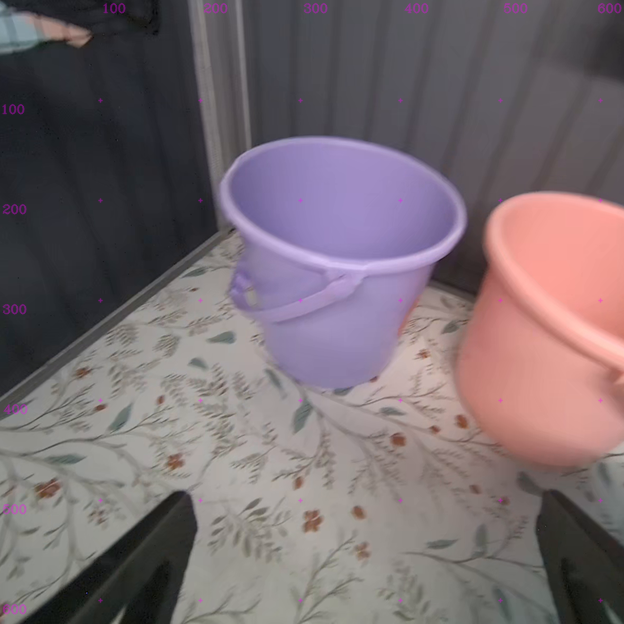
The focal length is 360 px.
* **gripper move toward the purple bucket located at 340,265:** left 0.6 inches; up 0.2 inches; forward 6.3 inches
